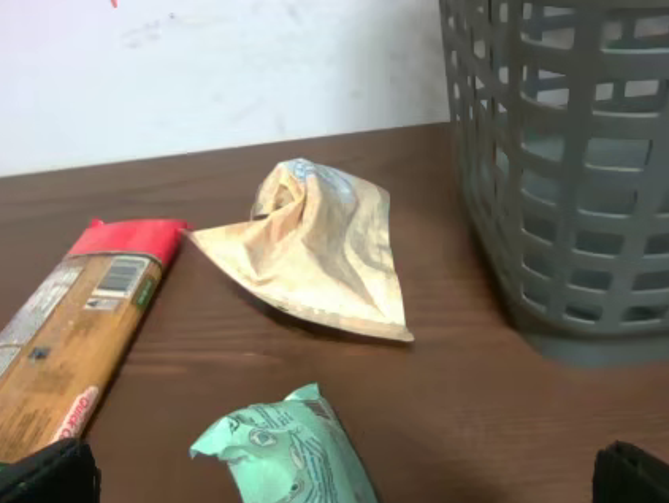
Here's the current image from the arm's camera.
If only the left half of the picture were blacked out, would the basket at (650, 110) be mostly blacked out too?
no
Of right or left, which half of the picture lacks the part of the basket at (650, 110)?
left
